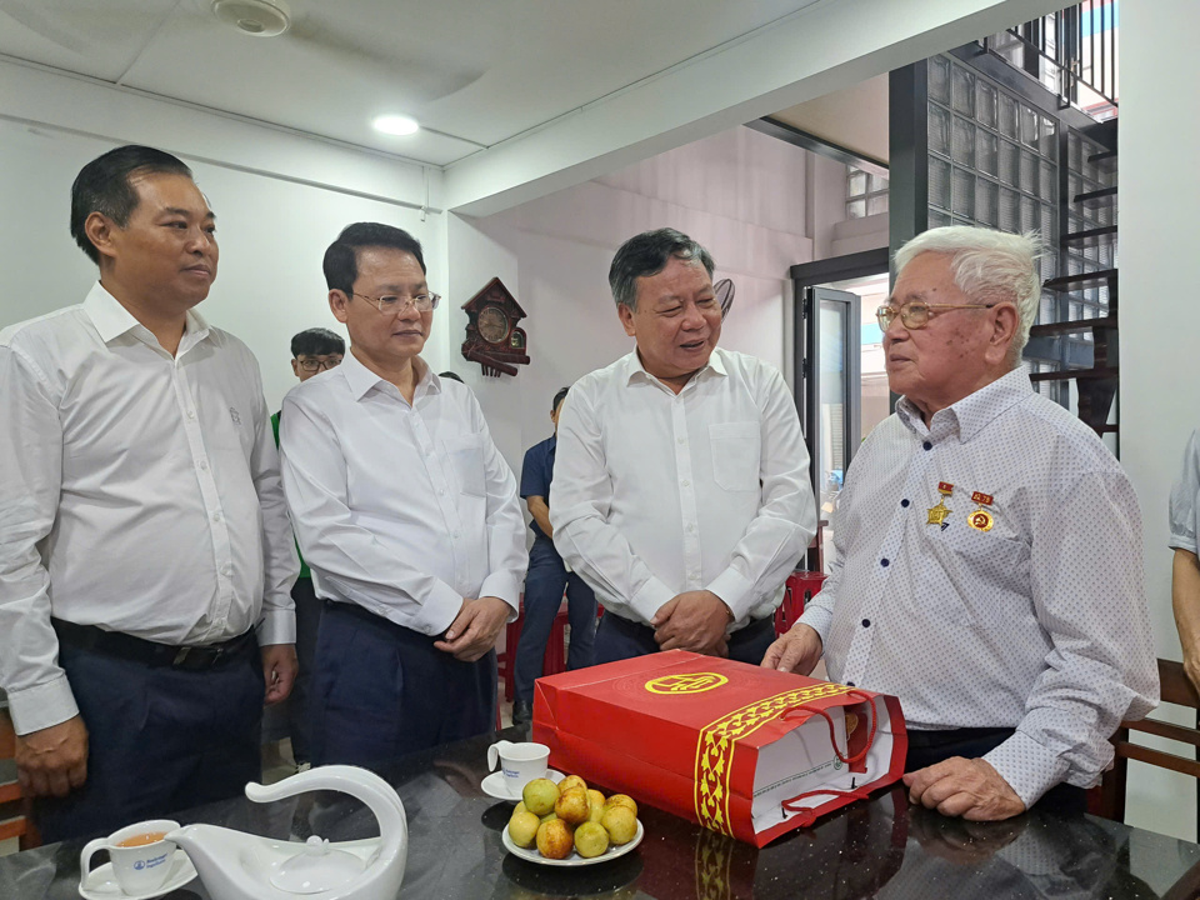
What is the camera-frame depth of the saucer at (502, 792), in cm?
115.9
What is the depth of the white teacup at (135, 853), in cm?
93.5
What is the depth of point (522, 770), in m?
1.147
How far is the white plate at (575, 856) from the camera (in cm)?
96.4
